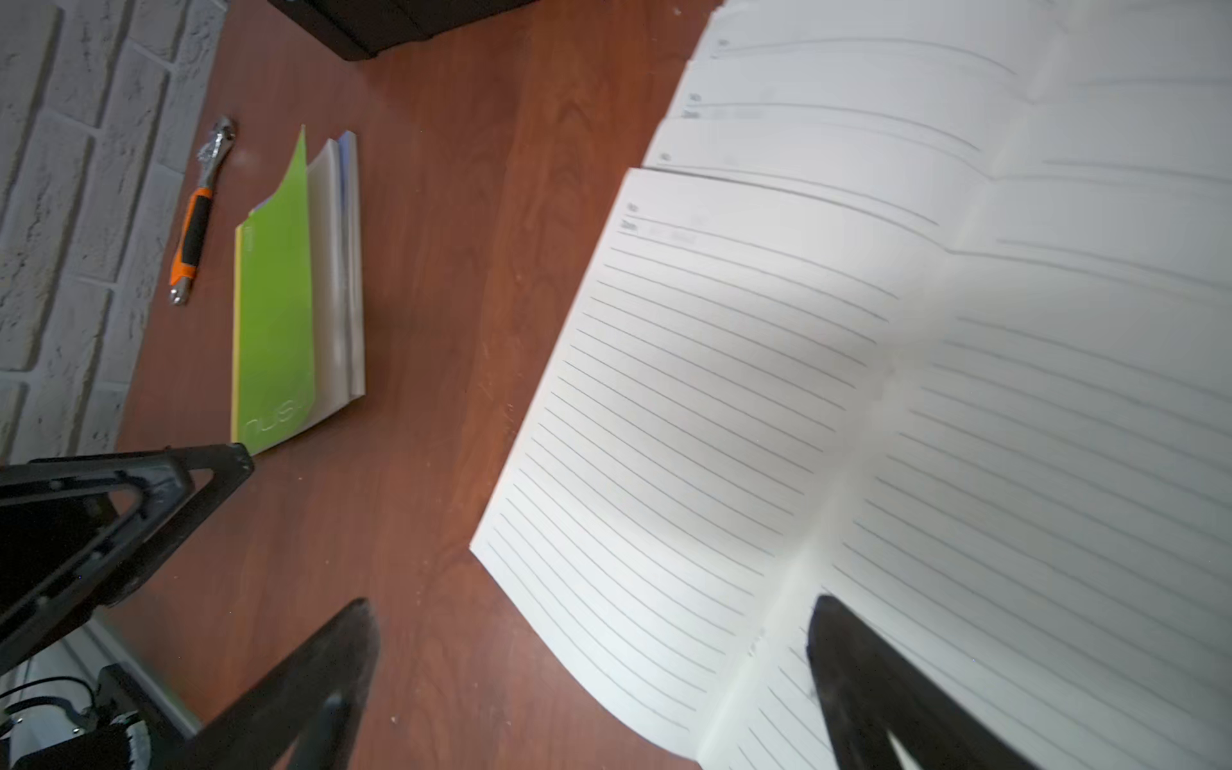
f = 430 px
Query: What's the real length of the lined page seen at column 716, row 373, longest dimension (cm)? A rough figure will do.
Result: 21 cm
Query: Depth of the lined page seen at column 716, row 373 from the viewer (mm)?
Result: 178 mm
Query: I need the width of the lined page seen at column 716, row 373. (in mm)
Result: 128 mm
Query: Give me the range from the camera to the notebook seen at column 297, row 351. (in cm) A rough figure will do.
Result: 32 cm
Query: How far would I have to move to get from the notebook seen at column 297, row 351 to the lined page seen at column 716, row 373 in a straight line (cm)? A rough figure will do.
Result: 30 cm
